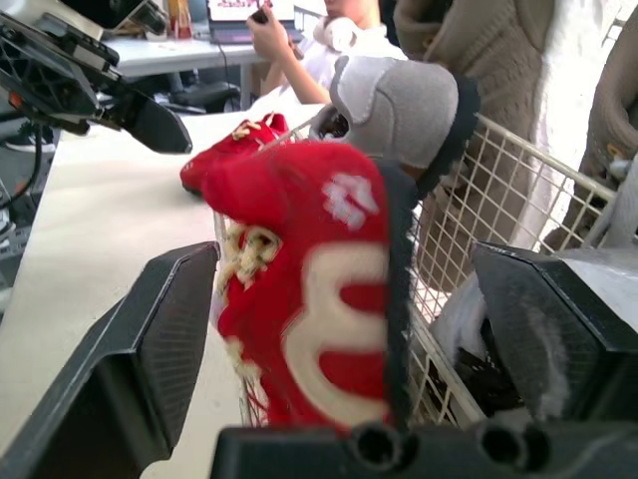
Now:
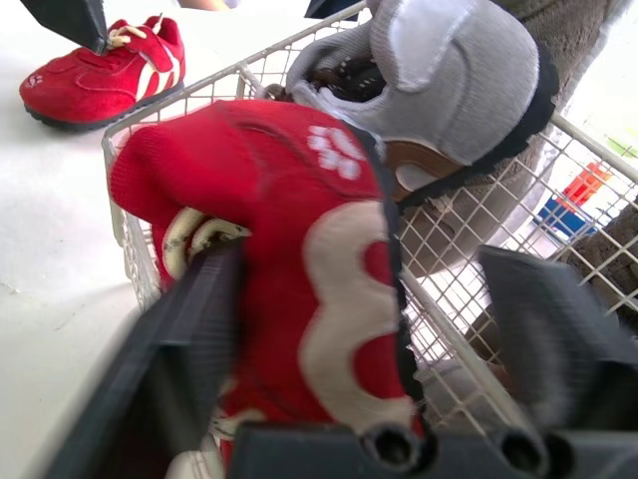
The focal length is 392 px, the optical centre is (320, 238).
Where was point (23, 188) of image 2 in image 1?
[174, 235]
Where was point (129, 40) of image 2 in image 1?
[248, 132]
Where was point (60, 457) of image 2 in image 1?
on the gripper
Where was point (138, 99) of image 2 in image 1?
hidden
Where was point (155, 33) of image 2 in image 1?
[267, 125]
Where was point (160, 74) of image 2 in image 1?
hidden
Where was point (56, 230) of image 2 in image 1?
hidden
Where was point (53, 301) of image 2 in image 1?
hidden
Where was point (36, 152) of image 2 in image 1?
[185, 212]
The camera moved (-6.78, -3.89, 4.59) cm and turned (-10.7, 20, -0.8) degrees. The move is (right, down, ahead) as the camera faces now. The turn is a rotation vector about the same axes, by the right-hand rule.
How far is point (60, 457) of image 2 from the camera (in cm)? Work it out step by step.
Match in image 1: it moves with the camera, so can't triangulate
Estimated depth: about 5.0 cm
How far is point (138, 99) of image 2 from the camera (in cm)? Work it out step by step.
Match in image 1: hidden, so can't triangulate
Estimated depth: about 36.0 cm
